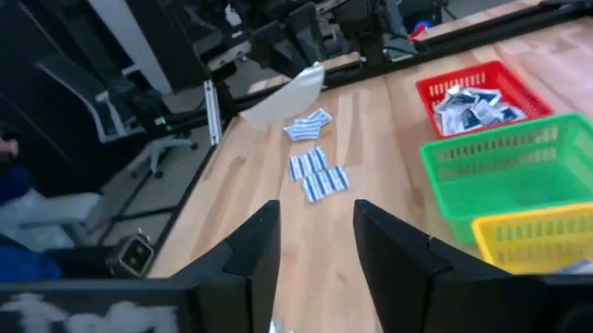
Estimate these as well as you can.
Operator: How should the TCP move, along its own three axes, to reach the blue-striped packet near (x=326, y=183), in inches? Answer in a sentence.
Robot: It's 1.3 in to the right, 4.9 in down and 12.0 in forward.
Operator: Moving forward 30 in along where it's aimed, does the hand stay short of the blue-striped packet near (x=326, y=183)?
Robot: no
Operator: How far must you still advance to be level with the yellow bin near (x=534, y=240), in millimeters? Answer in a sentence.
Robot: Projected onto the approach axis, the distance from the fingertips to the yellow bin near (x=534, y=240) comes to 113 mm.
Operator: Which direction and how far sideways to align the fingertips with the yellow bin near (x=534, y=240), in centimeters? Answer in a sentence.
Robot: Seen from the wrist camera, the yellow bin near (x=534, y=240) is offset from the fingertips by 18.6 cm to the right.
